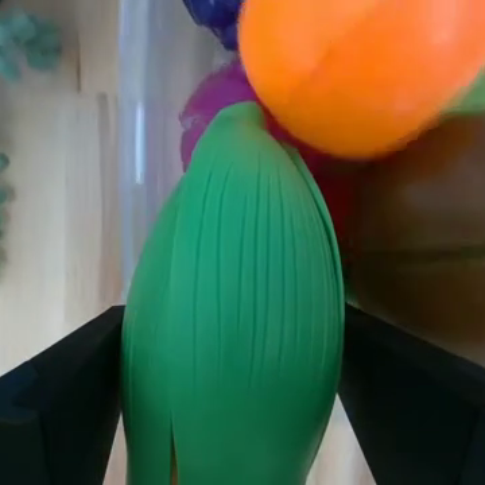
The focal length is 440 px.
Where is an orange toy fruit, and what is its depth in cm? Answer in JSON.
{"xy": [361, 65], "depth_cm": 8.4}
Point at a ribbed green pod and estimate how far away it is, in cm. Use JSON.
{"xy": [236, 318], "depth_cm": 7.6}
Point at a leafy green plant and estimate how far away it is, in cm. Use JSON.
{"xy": [8, 34], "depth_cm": 13.5}
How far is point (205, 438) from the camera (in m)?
0.08
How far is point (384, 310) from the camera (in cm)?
10.7
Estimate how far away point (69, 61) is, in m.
0.18
